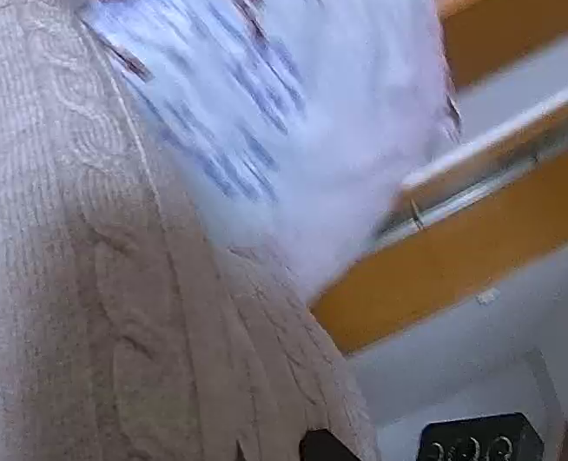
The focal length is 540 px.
Compared with the spot at pixel (300, 255), is the spot at pixel (72, 149) farther from the camera? Reply YES or NO.
NO
Is the distance from the camera to the spot at pixel (303, 127) greater than the distance to the spot at pixel (464, 257)? Reply YES or NO.
NO
If you stretched a string from the spot at pixel (464, 257) straight to the spot at pixel (259, 195), how long would it be? Tell me briefly.
approx 62.3 in
Give me the direct distance from the spot at pixel (345, 316) to the spot at pixel (311, 74). Tell me briefly.
approx 62.3 in
